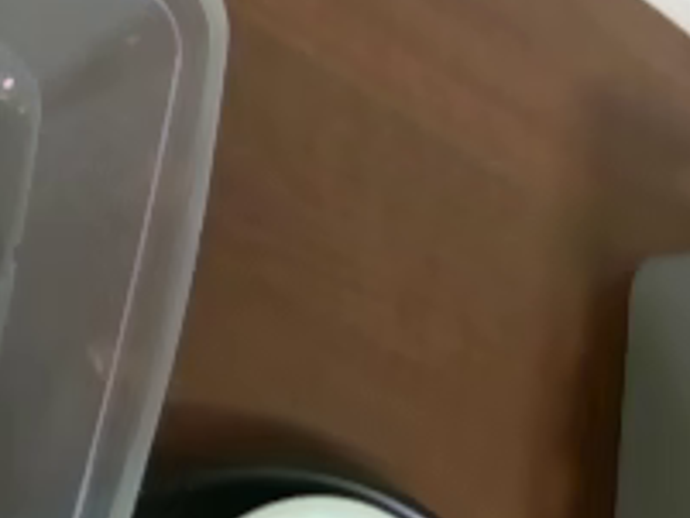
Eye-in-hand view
sensor-to-surface at column 310, row 73 distance:
19.4 in
the surface at column 286, row 132 depth value:
18.7 in
nearer item, the surface at column 101, row 217 vs the surface at column 502, row 488:
the surface at column 101, row 217
the surface at column 163, row 454 z-depth:
15.9 in
spatial distance the surface at column 296, row 101 to the surface at column 286, row 132:
0.6 in
